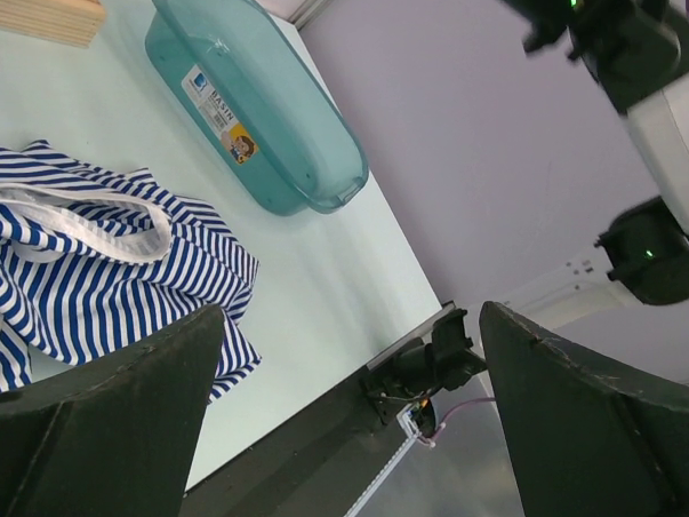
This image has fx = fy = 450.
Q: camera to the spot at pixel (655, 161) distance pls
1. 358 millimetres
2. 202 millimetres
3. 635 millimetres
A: 1
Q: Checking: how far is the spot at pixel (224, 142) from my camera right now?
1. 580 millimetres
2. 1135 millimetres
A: 1
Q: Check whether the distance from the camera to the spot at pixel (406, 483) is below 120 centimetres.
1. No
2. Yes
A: 2
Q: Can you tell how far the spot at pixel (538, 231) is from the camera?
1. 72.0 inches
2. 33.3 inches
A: 2
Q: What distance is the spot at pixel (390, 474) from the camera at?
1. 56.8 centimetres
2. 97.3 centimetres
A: 1
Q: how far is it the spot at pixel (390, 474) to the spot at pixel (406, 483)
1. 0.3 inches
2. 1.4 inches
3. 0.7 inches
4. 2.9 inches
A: 2
